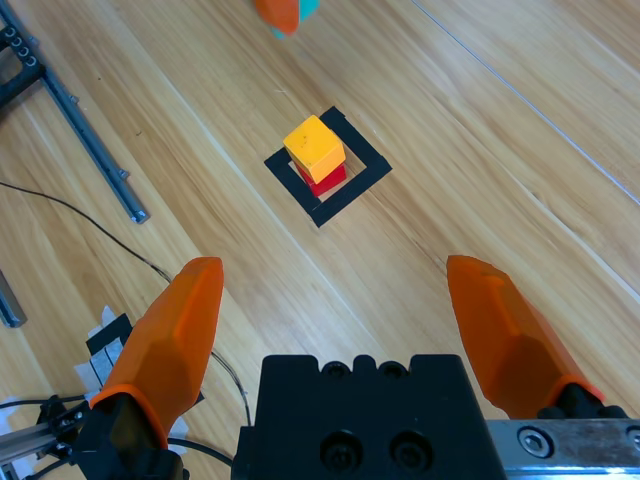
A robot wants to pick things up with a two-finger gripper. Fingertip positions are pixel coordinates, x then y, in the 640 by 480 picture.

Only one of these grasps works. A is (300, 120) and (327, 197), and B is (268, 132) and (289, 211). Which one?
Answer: A

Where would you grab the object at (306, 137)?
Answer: [[293, 176], [341, 135]]

